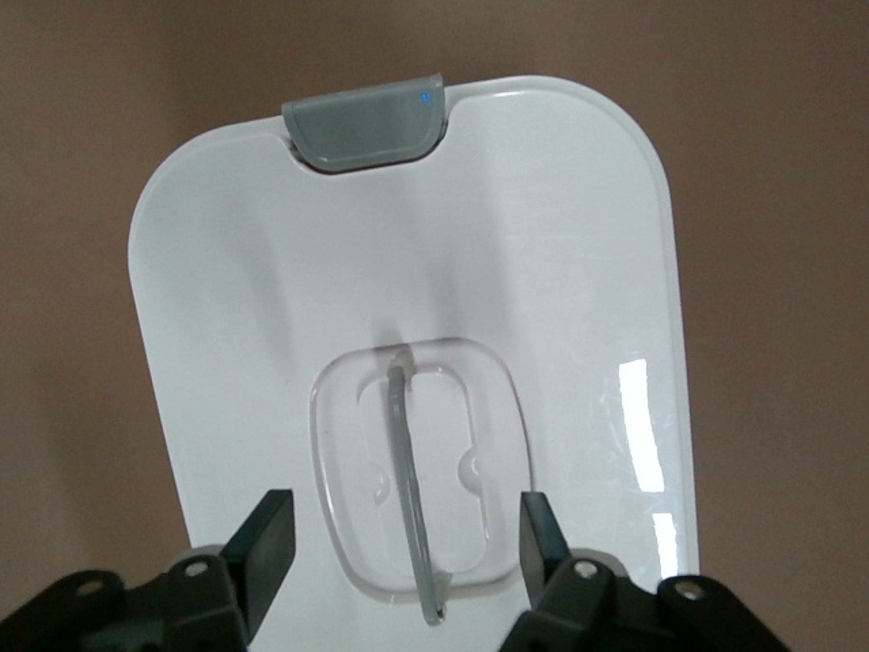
- in the picture, is the grey clip @ [394, 122] down or up relative to the thin grey handle @ [429, 584]?
- up
- From the gripper's fingertips, is the lid @ [409, 342] at most 20 cm away in a straight line? (Y/N)
- Y
